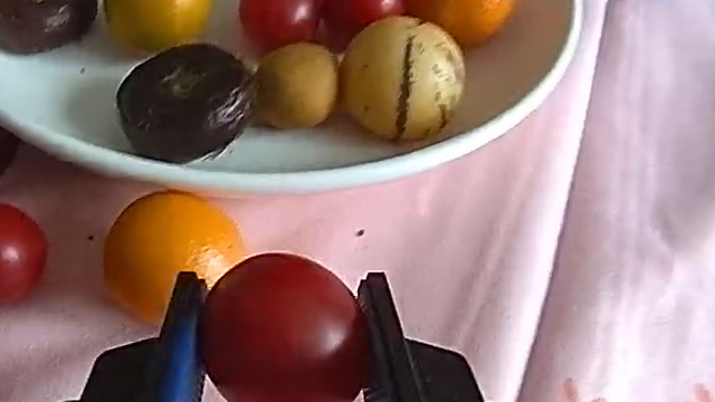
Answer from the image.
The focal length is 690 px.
- answer left or right: which way must the plate near (58, 102) move to be horizontally centred in the image?
- Right.
- Can you tell me if the plate near (58, 102) is right or left of the pale yellow fruit near (400, 67) in this shot?
- Left.
- Is the pale yellow fruit near (400, 67) over 3 inches wide? (Y/N)
- N.
